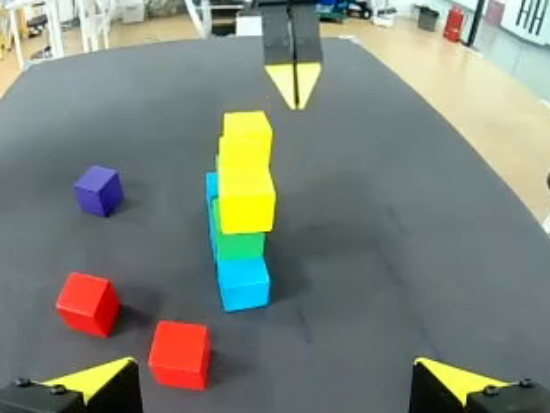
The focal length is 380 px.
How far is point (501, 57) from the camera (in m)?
3.456
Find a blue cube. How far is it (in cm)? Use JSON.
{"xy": [244, 280], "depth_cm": 23.9}
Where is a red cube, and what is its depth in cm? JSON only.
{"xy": [180, 348], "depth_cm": 19.8}
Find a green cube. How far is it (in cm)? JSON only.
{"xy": [235, 246], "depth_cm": 23.6}
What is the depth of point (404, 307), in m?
0.267
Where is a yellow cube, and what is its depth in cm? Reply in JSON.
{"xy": [248, 200], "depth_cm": 20.6}
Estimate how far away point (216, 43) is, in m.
0.626
